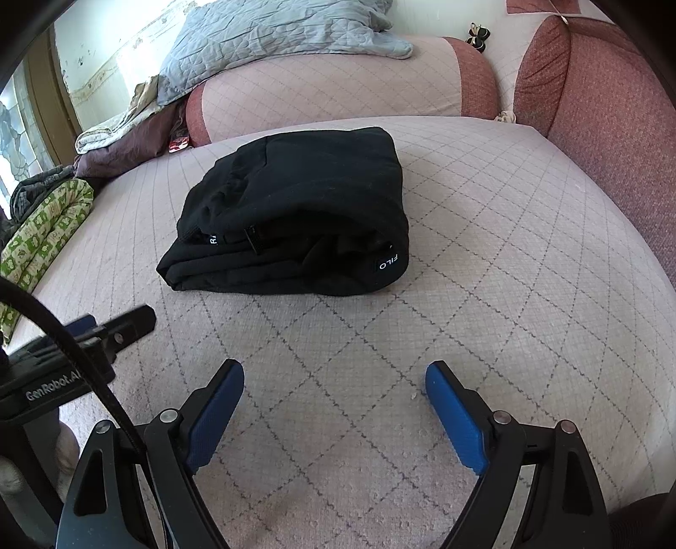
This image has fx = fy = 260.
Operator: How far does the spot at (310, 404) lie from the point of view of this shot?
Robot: I'd say 0.123 m.
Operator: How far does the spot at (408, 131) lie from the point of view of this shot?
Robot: I'd say 0.350 m.
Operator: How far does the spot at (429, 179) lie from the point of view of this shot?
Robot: I'd say 0.243 m.
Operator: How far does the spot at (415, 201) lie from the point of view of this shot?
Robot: I'd say 0.221 m.
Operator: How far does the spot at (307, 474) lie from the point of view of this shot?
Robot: I'd say 0.100 m.
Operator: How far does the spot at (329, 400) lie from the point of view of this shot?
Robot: I'd say 0.124 m.
